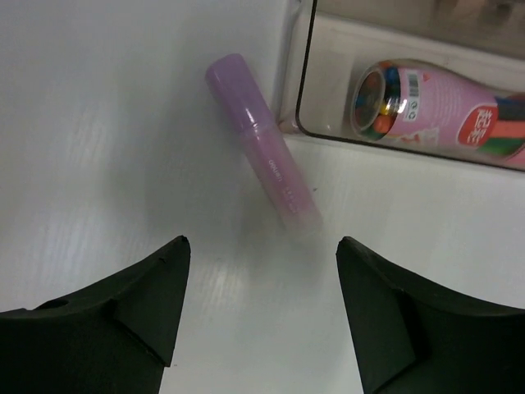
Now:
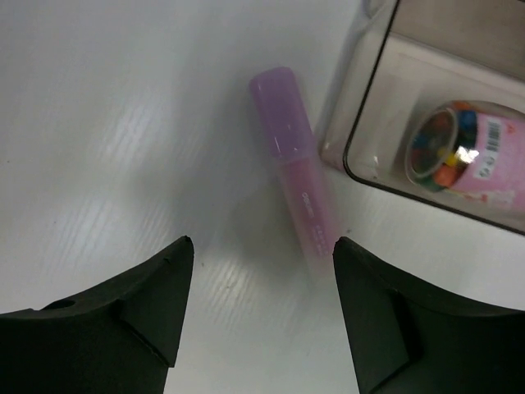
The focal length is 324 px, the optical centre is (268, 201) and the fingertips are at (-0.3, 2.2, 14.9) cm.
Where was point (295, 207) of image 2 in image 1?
[264, 174]
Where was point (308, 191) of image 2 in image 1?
[274, 158]
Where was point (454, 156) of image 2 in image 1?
[386, 106]
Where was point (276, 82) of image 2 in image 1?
[229, 68]
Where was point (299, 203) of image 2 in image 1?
[267, 171]
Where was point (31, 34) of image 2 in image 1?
out of view
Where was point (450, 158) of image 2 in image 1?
[383, 108]
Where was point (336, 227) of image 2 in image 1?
[303, 186]
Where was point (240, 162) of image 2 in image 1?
[208, 145]
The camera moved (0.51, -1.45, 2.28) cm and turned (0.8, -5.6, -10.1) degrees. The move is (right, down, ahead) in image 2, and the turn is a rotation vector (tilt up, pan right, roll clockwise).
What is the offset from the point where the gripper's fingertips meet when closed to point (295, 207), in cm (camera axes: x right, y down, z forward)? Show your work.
Match in image 1: (264, 174)
Lens distortion: small
With the camera's turn undone = (264, 174) rotated by (-0.8, 5.6, 10.1) degrees = (300, 181)
Parallax in y = 181 − 207 = -26 px
Pixels from centre = 181 − 201 = -20 px
Depth = (focal length × move down − pixels from centre × move ahead) ÷ parallax = (324 × (-1.45) − (-20) × 2.28) ÷ (-26) = (-469.8 − (-45.6)) ÷ (-26) = -424.2 ÷ (-26) = 16.3 cm
Right of the camera = (x − centre x) × depth ÷ focal length = (295 − 268) × 16.3 ÷ 324 = 1.4 cm
Down from the camera = (y − centre y) × depth ÷ focal length = (207 − 201) × 16.3 ÷ 324 = 0.3 cm
From the fingertips = (right, down, depth) − fingertips = (1.4, 0.3, 16.3) − (-0.3, 2.2, 14.9) = (1.7, -1.9, 1.4) cm
Between the fingers? no
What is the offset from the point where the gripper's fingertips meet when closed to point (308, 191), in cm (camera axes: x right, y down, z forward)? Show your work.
Match in image 1: (274, 158)
Lens distortion: small
With the camera's turn undone = (274, 158) rotated by (-0.8, 5.6, 10.1) degrees = (313, 167)
Parallax in y = 167 − 191 = -24 px
Pixels from centre = 167 − 201 = -34 px
Depth = (focal length × move down − pixels from centre × move ahead) ÷ parallax = (324 × (-1.45) − (-34) × 2.28) ÷ (-24) = (-469.8 − (-77.52)) ÷ (-24) = -392.28 ÷ (-24) = 16.3 cm
Right of the camera = (x − centre x) × depth ÷ focal length = (308 − 268) × 16.3 ÷ 324 = 2.0 cm
Down from the camera = (y − centre y) × depth ÷ focal length = (191 − 201) × 16.3 ÷ 324 = -0.5 cm
From the fingertips = (right, down, depth) − fingertips = (2.0, -0.5, 16.3) − (-0.3, 2.2, 14.9) = (2.3, -2.7, 1.4) cm
Between the fingers? no
